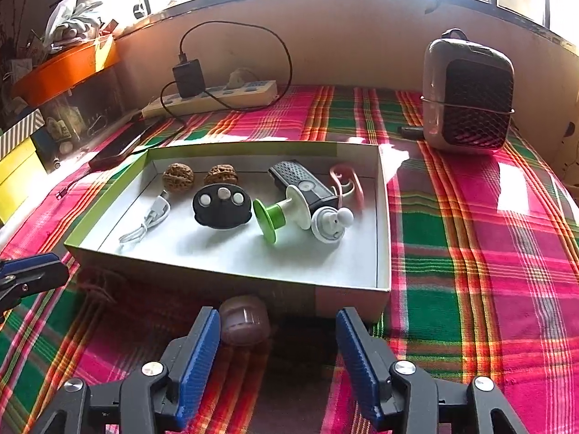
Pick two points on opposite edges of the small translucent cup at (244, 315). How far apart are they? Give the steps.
Physical span ≈ 2.8 cm
Opposite edges: (243, 295), (247, 346)
Apparent span = sqrt((247 - 243)^2 + (346 - 295)^2) = 51 px
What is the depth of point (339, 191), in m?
0.208
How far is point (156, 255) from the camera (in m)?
0.212
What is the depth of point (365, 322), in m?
0.153
